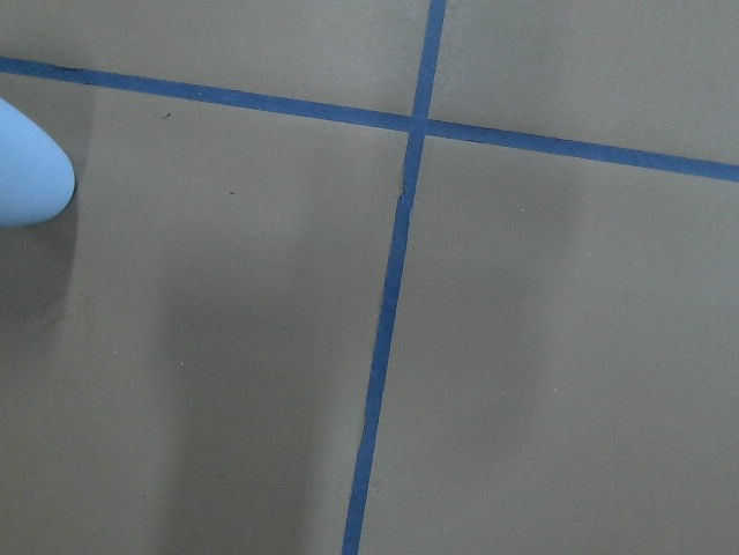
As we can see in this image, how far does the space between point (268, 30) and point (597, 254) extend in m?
0.253

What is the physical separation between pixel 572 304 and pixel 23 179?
324 mm

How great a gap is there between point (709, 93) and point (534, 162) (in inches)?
4.71

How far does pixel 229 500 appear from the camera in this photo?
13.29 inches

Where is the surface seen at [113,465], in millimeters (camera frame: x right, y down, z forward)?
(-164, 121, 339)

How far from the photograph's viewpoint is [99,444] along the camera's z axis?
1.114ft

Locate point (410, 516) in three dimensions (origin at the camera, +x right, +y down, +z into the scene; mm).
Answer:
(25, 151, 335)

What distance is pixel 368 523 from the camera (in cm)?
33.6

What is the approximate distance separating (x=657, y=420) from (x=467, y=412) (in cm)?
11.9

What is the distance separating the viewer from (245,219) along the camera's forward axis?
0.340 meters

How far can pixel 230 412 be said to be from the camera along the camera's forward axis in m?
0.339

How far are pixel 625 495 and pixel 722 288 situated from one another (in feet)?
0.470

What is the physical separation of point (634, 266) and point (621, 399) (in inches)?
3.30

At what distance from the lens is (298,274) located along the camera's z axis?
33.9 cm

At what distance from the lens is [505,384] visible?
336 millimetres

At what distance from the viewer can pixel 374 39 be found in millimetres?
341

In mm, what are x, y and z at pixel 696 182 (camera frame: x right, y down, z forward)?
(205, -59, 336)

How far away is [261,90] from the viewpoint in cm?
34.2
